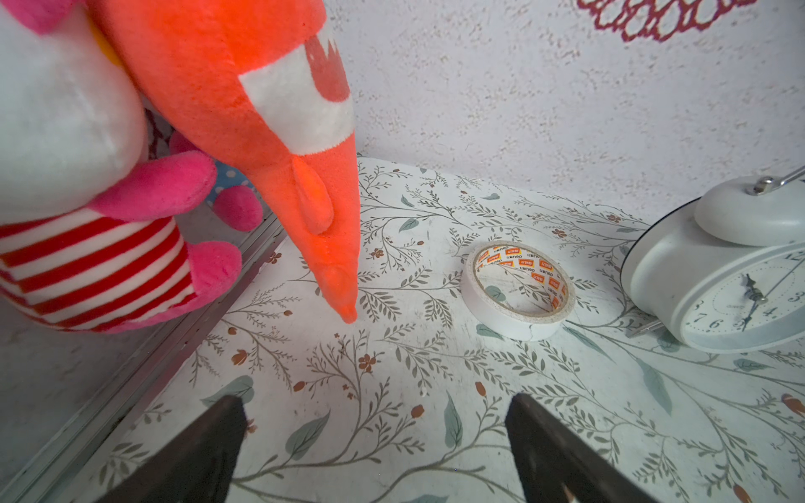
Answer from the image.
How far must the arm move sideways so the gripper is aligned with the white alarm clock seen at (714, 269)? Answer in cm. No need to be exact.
22 centimeters to the right
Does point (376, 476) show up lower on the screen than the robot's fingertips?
yes
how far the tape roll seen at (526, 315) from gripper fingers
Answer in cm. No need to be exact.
17 centimeters
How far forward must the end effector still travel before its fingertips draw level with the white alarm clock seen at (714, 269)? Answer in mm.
95 millimeters
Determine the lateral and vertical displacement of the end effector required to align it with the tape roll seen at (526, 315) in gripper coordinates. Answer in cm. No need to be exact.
11 centimeters to the right and 6 centimeters down
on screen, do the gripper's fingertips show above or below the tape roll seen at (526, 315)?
below
